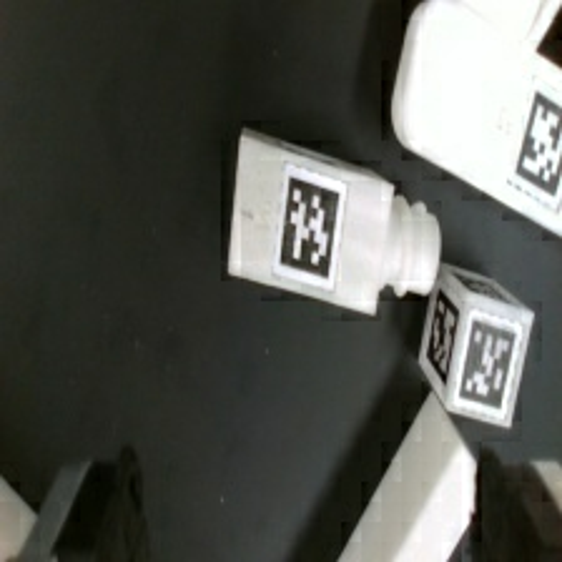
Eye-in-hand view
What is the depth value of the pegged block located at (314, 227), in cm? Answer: That's 15.4 cm.
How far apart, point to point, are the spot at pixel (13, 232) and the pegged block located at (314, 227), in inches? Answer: Around 5.2 in, point to point.
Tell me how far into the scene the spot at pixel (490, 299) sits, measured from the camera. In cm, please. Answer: Somewhere near 16.3 cm.
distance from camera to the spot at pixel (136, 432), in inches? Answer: About 7.6 in.
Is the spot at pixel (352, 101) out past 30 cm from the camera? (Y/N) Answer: N
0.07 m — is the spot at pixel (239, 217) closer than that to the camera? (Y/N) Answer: N
